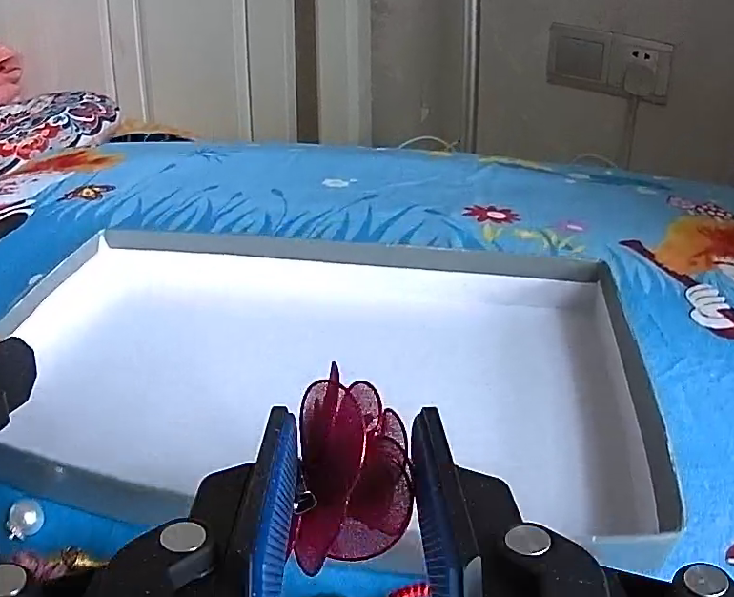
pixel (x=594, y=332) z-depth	279 mm
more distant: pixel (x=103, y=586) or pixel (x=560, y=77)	Pixel (x=560, y=77)
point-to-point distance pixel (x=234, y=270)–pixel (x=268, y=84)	654 mm
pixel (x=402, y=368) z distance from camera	266 mm
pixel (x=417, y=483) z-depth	108 mm
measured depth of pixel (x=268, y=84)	883 mm
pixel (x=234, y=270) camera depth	320 mm
